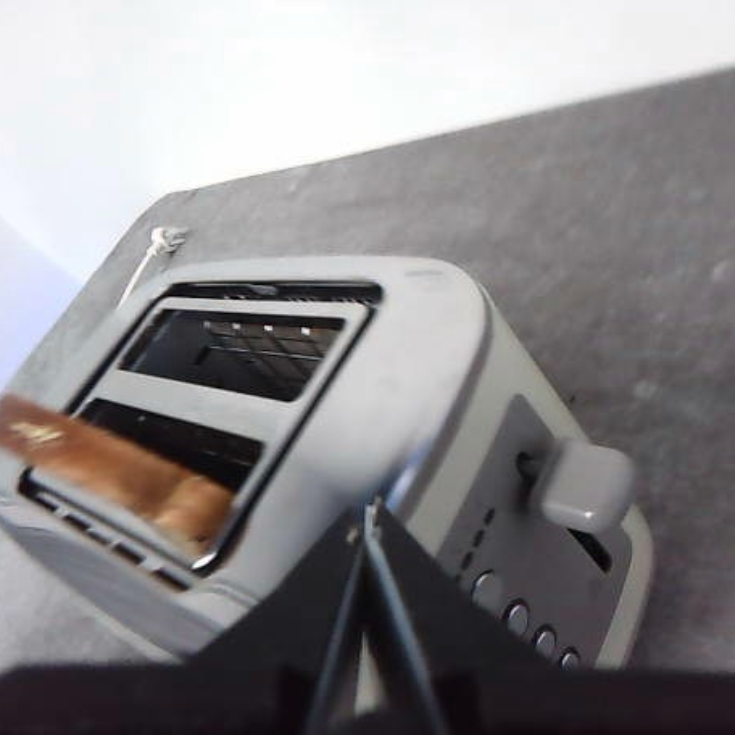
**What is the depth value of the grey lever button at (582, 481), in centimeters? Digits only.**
22

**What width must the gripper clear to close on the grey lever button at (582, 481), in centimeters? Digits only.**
3

